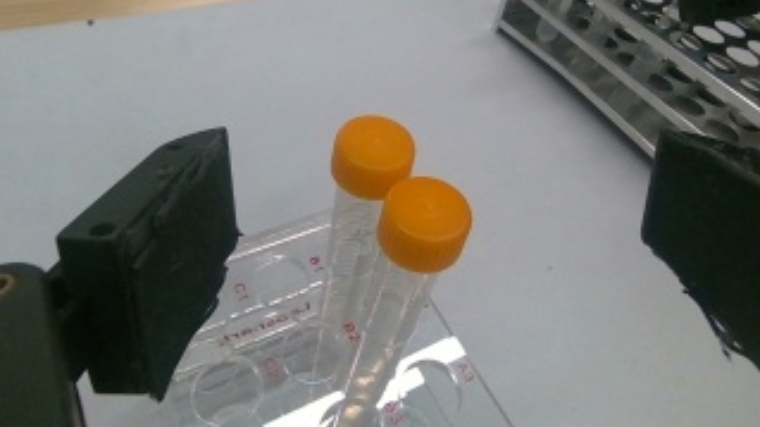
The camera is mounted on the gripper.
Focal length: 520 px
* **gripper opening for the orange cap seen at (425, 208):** 2 cm
